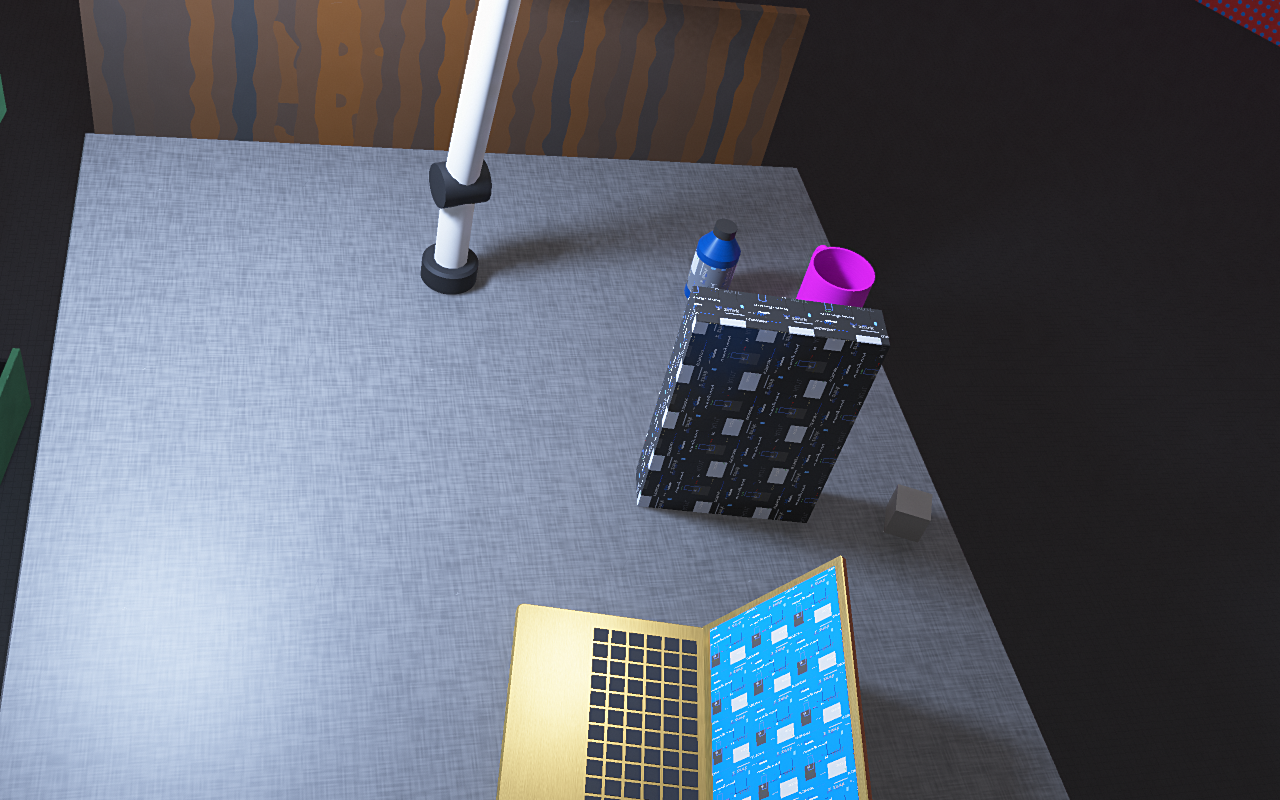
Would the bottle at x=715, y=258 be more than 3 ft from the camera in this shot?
yes
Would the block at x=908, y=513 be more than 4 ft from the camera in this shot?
yes
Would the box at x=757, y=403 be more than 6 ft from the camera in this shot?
no
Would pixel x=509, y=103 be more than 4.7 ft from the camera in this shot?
yes
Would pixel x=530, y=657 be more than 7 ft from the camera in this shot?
no
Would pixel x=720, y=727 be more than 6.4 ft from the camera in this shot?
no
